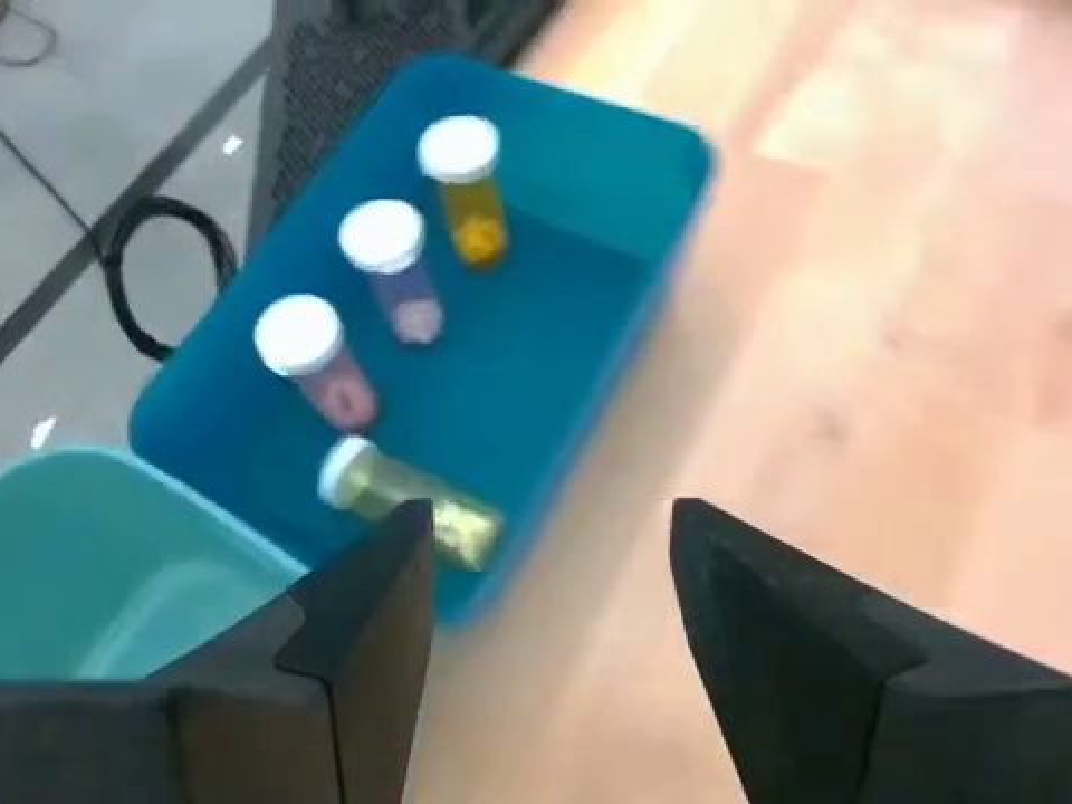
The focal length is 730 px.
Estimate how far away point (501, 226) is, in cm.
29.3
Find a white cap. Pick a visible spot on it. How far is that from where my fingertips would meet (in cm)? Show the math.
Where the fingertips would meet: at (557, 535), depth ~ 11.0 cm
White cap: at (463, 137), depth ~ 25.5 cm
Ahead = object depth - fingertip depth = 25.5 - 11.0 = 14.5 cm
Right of the fingertips ~ -2.0 cm
Down from the fingertips ~ -11.5 cm
Total distance = sqrt(ahead**2 + right**2 + down**2) = sqrt(14.5**2 + (-2.0)**2 + (-11.5)**2) = 18.6 cm
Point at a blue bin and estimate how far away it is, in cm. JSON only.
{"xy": [496, 394], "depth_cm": 28.3}
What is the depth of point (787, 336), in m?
0.276
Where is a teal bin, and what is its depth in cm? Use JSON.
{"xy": [90, 570], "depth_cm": 24.1}
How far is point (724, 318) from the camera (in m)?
0.283
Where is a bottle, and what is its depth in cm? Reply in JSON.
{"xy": [298, 333], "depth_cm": 23.1}
